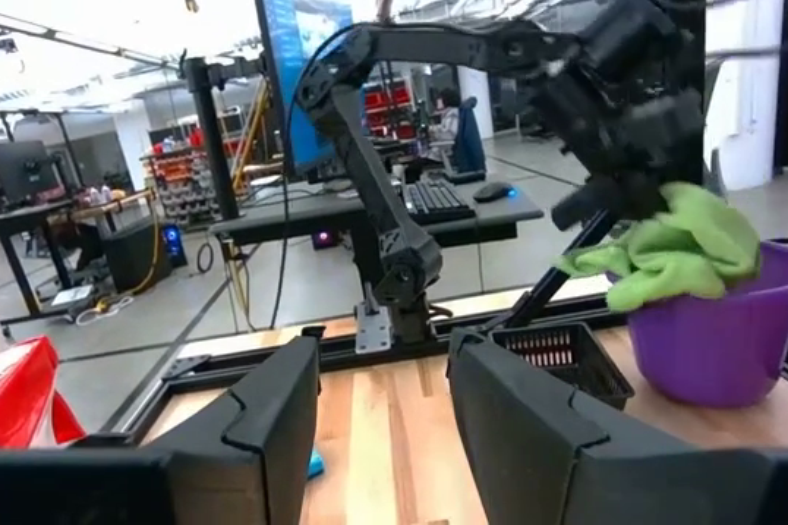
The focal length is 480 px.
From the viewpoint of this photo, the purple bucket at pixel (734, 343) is 15.5 in away.
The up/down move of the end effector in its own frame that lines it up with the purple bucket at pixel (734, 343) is 5.5 in down.
